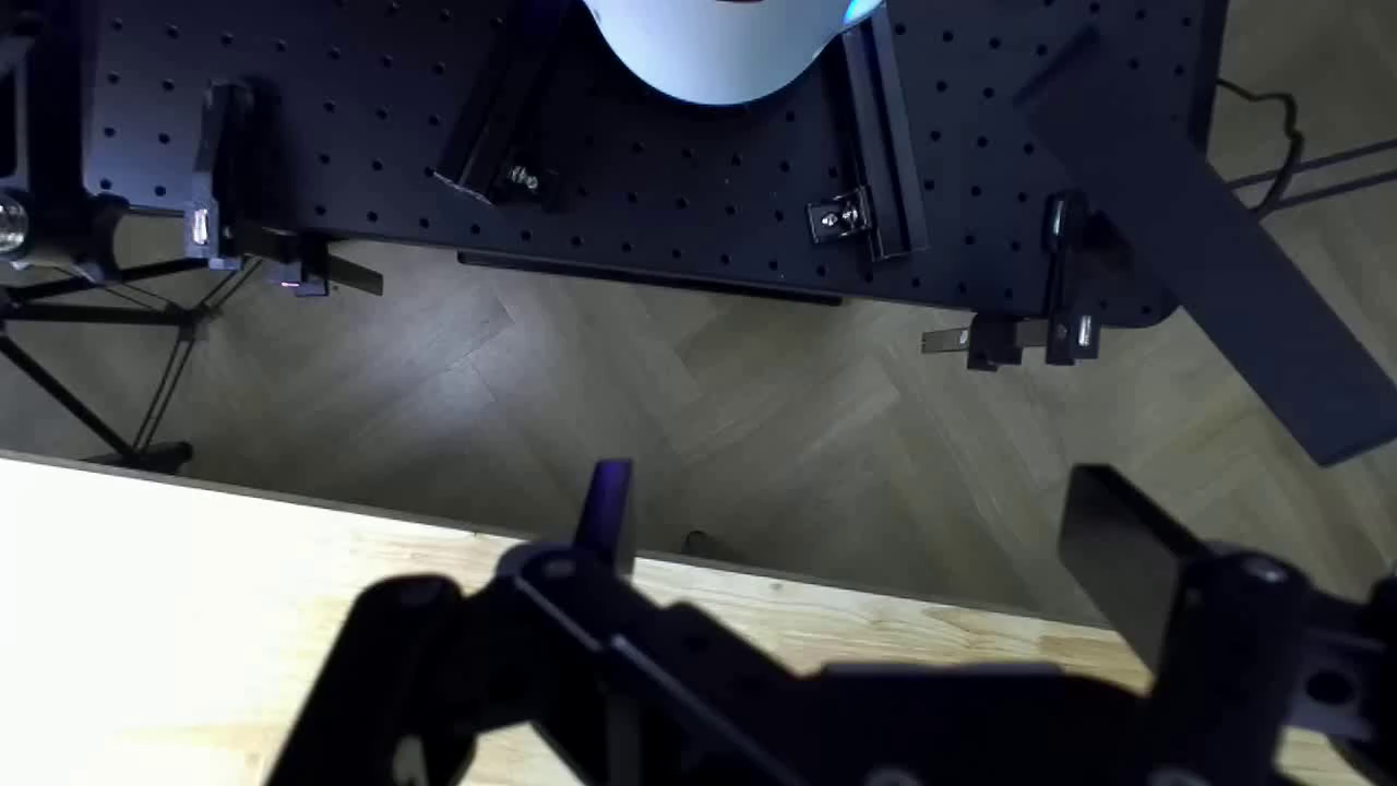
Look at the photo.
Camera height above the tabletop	601 mm.
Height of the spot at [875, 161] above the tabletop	106 mm.
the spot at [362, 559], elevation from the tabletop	0 mm.
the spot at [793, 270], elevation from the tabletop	88 mm.
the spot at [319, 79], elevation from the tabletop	85 mm.
